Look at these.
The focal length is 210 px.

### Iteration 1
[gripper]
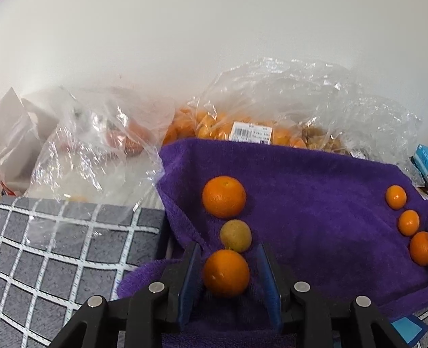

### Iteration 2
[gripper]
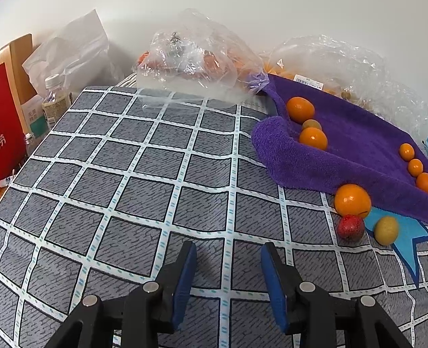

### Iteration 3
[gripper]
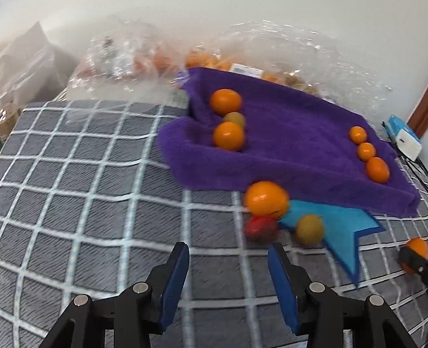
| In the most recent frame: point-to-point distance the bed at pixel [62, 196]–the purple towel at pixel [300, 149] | 0.264 m. |
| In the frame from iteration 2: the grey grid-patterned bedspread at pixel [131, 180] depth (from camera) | 0.154 m. |
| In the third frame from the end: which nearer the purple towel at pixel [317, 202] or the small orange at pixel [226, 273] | The small orange. |
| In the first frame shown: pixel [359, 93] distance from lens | 0.304 m. |
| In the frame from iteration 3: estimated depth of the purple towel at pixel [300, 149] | 0.245 m. |
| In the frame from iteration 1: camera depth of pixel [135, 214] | 0.183 m. |
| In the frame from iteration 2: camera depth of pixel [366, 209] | 0.138 m. |
